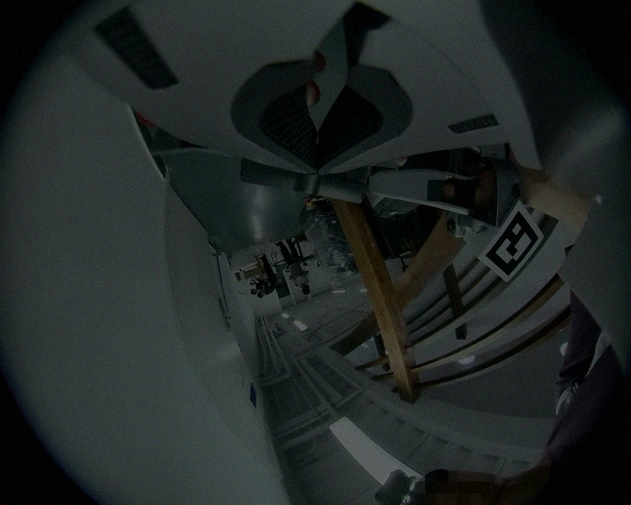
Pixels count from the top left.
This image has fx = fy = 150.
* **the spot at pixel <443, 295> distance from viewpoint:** 1.78 m
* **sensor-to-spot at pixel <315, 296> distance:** 4.65 m
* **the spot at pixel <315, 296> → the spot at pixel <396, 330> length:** 3.82 m
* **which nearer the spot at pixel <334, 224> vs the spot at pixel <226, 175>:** the spot at pixel <226, 175>
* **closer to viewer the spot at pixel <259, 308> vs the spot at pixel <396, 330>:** the spot at pixel <396, 330>
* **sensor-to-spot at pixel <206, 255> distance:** 1.33 m
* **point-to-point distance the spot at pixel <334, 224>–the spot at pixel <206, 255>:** 1.49 m
